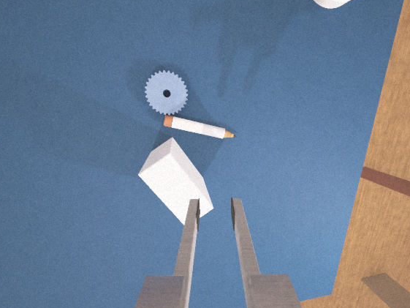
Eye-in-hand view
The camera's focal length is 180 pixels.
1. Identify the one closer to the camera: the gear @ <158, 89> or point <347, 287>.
The gear @ <158, 89> is closest.
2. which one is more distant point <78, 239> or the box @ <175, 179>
Farther: point <78, 239>
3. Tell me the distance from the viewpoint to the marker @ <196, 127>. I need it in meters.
0.248 m, roughly.
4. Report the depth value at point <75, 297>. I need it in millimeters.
Estimated at 308 mm.
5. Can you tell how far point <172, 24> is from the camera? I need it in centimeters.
The camera is 22.7 cm from point <172, 24>.
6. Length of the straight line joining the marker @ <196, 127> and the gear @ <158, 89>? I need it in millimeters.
About 68 mm.
